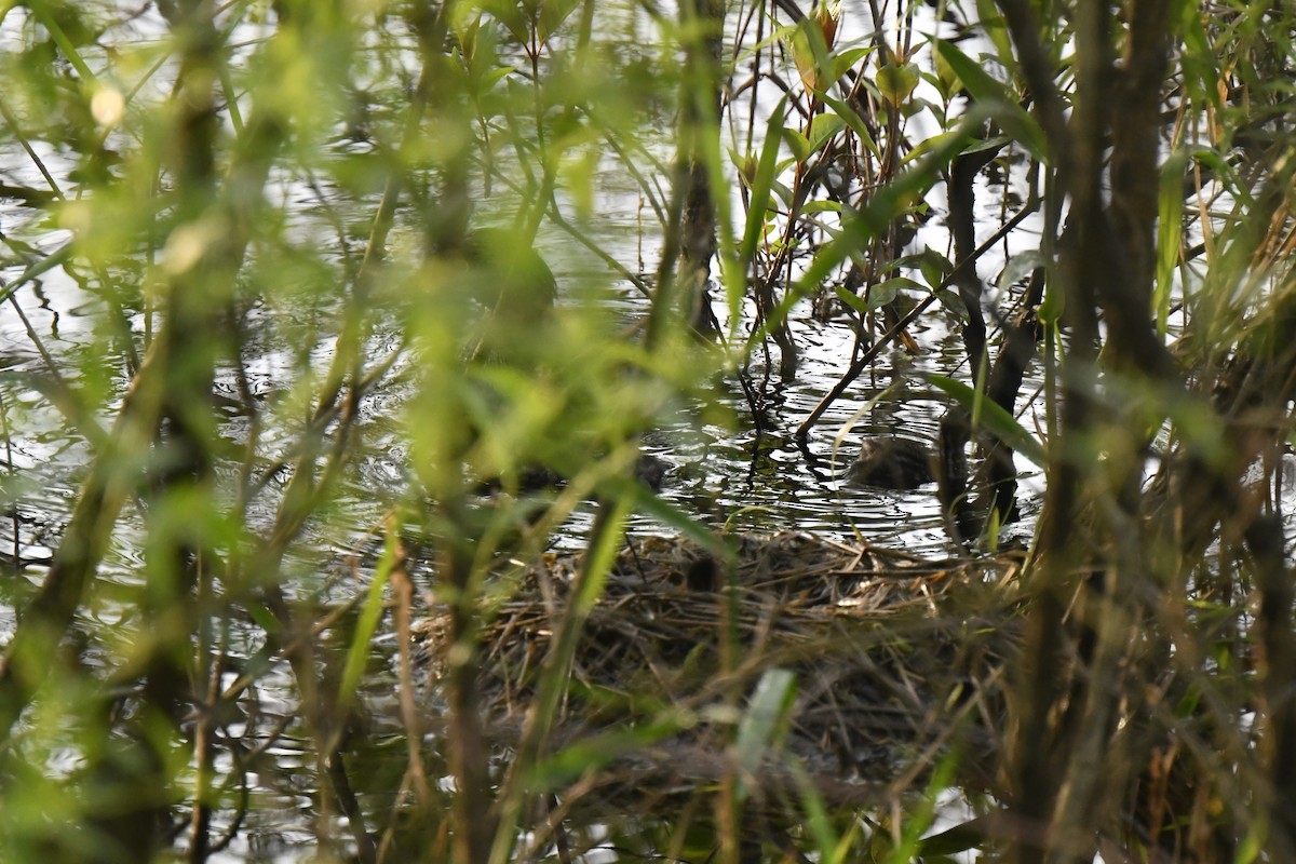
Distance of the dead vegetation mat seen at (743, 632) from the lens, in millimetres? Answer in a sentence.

From where the picture was taken, the dead vegetation mat seen at (743, 632) is about 2471 mm away.

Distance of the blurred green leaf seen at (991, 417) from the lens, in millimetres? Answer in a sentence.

From where the picture was taken, the blurred green leaf seen at (991, 417) is about 2101 mm away.

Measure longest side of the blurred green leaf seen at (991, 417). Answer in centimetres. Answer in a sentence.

The physical length of the blurred green leaf seen at (991, 417) comes to roughly 13.7 cm.

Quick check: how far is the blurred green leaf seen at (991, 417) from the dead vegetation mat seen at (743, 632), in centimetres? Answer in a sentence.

Measured in 3D, the distance from the blurred green leaf seen at (991, 417) to the dead vegetation mat seen at (743, 632) is 49.0 cm.

